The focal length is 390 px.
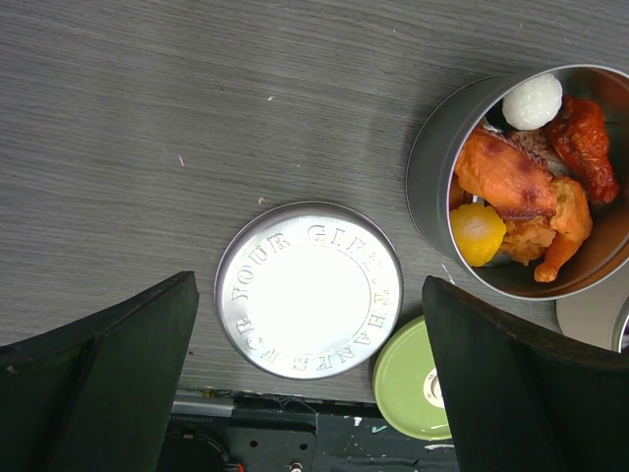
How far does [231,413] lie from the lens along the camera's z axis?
0.301 meters

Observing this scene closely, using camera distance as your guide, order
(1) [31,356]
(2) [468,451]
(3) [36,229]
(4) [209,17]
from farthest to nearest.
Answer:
1. (3) [36,229]
2. (4) [209,17]
3. (2) [468,451]
4. (1) [31,356]

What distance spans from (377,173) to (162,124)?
14.2 centimetres

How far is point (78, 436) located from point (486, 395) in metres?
0.091

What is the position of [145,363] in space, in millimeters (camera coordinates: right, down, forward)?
(-45, 34, 103)

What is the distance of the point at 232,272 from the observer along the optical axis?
10.06 inches

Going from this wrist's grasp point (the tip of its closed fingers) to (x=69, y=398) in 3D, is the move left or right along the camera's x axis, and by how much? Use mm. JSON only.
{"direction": "left", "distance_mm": 43}

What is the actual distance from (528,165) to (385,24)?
12.2cm

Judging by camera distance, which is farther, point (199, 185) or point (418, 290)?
point (418, 290)

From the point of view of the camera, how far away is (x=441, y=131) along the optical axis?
8.84 inches

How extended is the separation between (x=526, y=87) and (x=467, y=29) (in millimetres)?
63

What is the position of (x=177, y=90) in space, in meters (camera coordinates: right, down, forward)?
(-0.084, -0.090, 0.233)

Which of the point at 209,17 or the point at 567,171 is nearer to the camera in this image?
the point at 209,17

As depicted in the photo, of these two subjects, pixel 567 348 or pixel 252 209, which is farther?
pixel 252 209

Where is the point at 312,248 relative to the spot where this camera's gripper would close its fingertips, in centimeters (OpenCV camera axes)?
(0.1, -1.0, 10.6)

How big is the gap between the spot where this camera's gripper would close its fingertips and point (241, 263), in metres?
0.114

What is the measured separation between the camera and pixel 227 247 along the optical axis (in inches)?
10.37

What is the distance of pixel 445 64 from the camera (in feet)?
0.811

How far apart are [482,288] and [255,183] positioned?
0.622ft

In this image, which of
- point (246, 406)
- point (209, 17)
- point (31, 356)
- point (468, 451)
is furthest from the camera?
point (246, 406)

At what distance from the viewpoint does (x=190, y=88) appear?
234 millimetres

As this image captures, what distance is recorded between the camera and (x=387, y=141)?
25.7 centimetres

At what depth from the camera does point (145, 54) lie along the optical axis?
0.741 ft

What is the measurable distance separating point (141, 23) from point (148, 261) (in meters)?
0.146

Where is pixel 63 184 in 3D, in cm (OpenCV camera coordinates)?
(-15.9, -3.4, 24.0)

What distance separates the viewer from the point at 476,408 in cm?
10.1

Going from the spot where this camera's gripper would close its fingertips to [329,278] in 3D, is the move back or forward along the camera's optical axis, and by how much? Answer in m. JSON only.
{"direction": "forward", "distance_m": 0.114}
